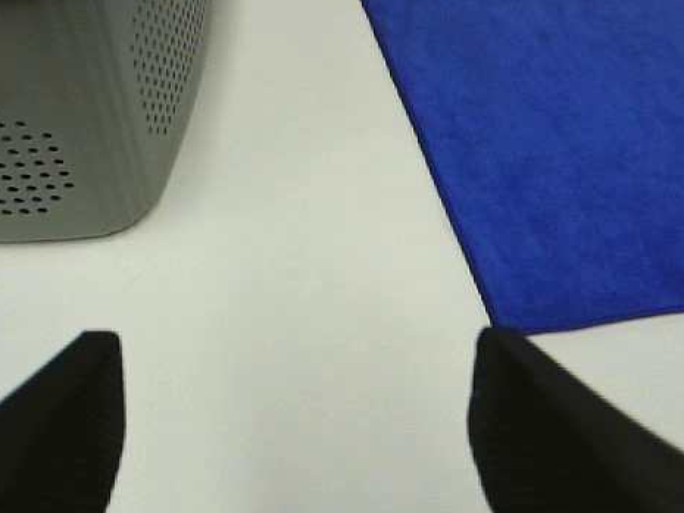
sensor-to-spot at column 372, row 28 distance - 23.0 in
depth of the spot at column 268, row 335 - 16.2 in
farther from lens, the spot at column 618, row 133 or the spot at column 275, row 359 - The spot at column 618, row 133
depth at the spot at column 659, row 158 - 19.6 in
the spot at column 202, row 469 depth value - 14.4 in
